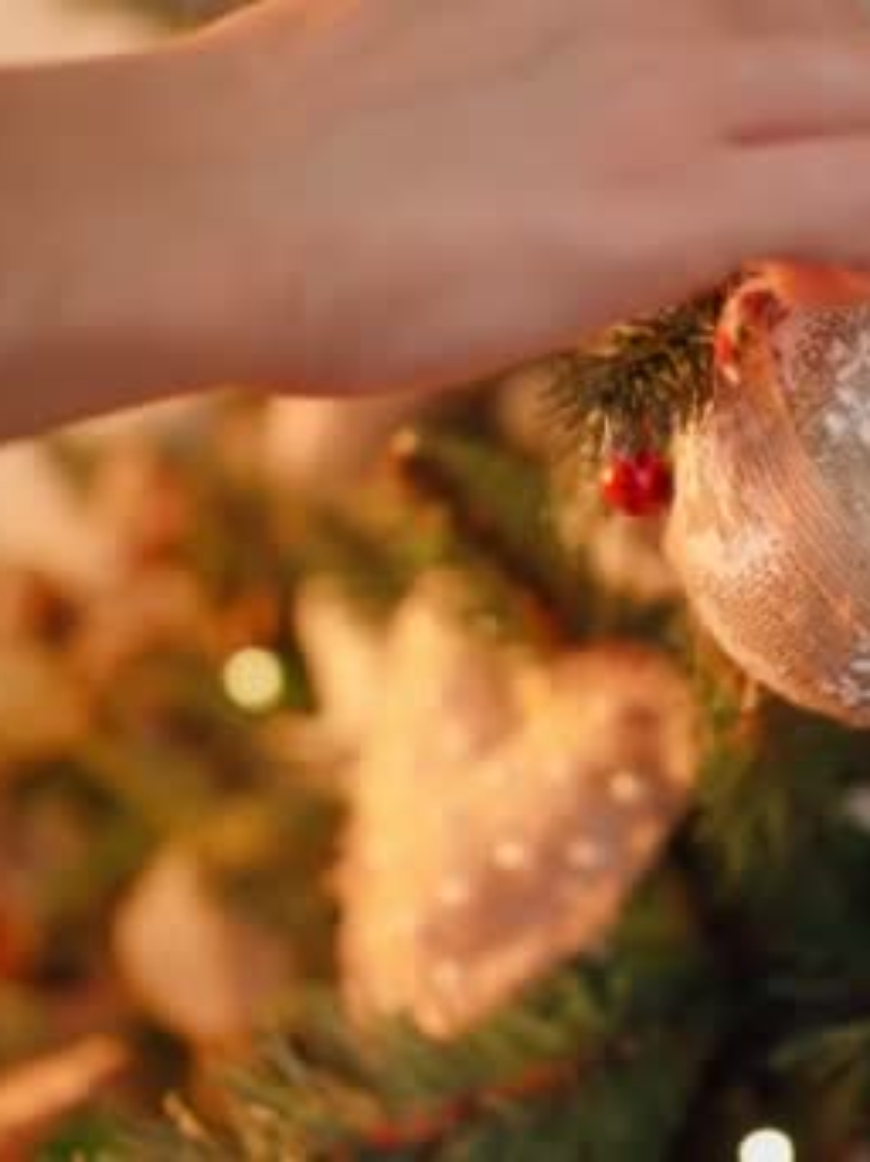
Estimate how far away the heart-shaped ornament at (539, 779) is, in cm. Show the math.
Endpoints: (436, 581), (436, 1032)
Real size ≈ 13.4 cm
Apparent size = 1032 - 581 = 451 px
Focal length ≈ 1900 px
Distance from the camera = focal length * real size / apparent size = 1900 * 13.4 / 451 = 56.5 cm
